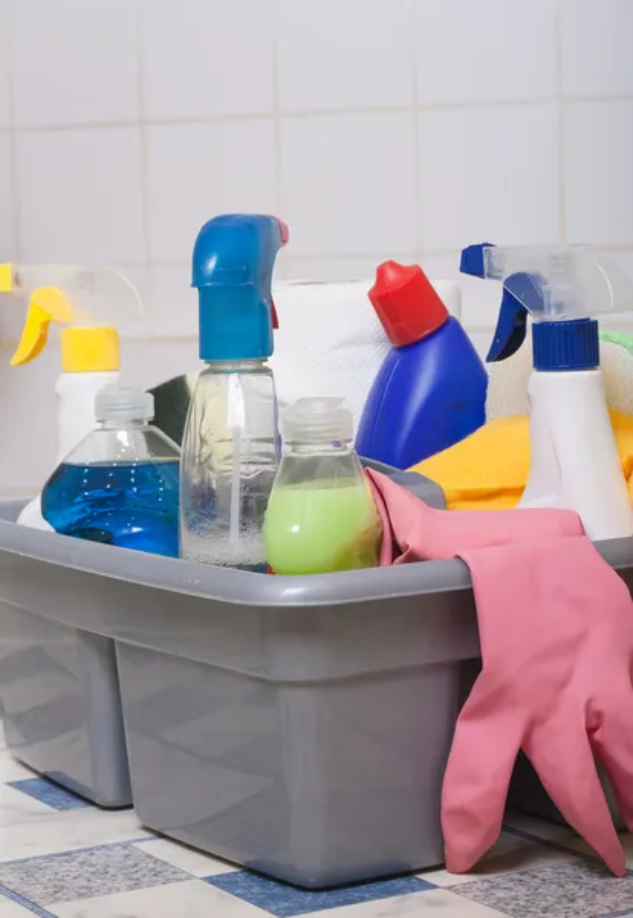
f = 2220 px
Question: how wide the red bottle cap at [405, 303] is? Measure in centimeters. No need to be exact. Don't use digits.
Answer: Five centimetres.

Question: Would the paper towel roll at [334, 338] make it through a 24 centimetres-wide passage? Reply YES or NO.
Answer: YES.

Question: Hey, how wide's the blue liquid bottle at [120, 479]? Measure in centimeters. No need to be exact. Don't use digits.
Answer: Eight centimetres.

